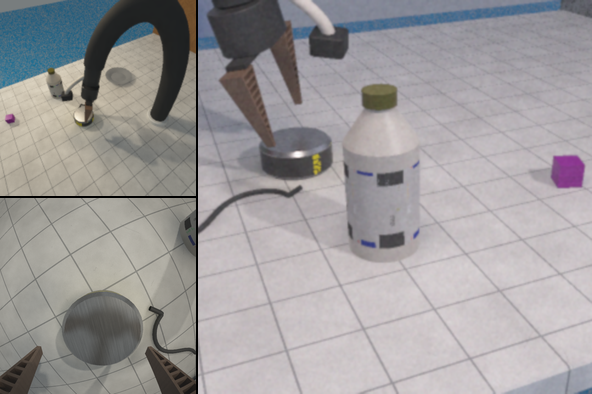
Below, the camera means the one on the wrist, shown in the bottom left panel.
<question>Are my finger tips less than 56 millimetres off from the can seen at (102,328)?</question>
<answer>Yes.</answer>
